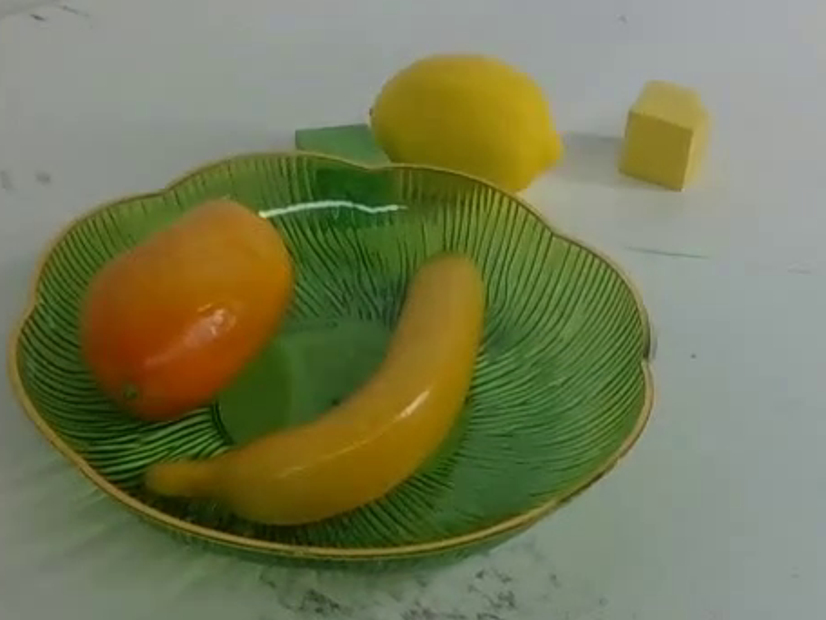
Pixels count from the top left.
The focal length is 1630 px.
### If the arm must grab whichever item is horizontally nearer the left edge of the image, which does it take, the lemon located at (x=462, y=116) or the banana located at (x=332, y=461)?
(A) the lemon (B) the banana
B

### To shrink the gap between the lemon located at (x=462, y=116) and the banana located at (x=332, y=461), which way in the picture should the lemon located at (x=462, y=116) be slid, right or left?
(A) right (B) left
B

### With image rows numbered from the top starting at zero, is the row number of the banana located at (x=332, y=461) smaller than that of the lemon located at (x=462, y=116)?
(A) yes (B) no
B

